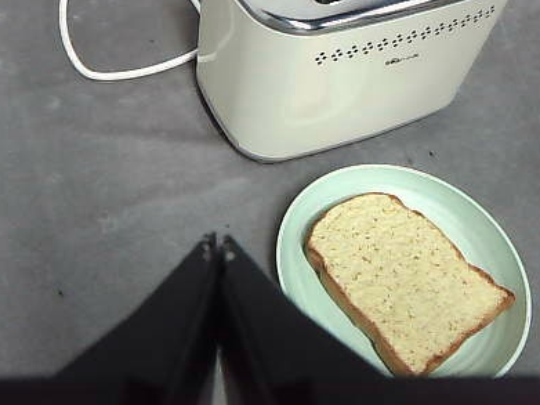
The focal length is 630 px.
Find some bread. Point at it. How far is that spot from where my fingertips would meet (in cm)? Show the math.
Where the fingertips would meet: pixel (217, 255), depth ≈ 13.3 cm
Bread: pixel (383, 260), depth ≈ 48.3 cm
Forward = object depth - fingertip depth = 48.3 - 13.3 = 35.0 cm
Right of the fingertips ≈ 12.7 cm
Down from the fingertips ≈ 7.4 cm
Distance = sqrt(forward^2 + right^2 + down^2) = sqrt(35.0^2 + 12.7^2 + 7.4^2) = 38.0 cm
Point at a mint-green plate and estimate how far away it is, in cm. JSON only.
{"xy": [490, 350], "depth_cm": 46.1}
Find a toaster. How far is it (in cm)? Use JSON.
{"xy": [328, 51], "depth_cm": 46.1}
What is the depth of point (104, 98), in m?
0.619
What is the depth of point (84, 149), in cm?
57.9
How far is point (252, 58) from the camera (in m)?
0.479
